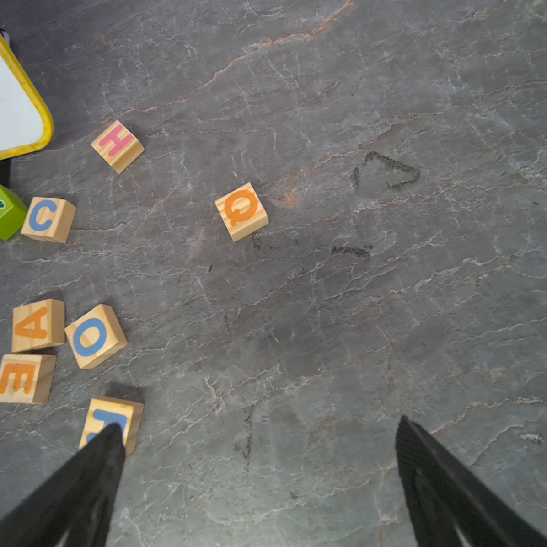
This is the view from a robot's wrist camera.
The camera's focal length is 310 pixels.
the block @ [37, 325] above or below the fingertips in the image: Above.
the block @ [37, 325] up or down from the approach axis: Down.
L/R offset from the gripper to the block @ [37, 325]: Left 0.158m.
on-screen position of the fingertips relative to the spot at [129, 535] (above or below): Above.
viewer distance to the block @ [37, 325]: 0.218m.
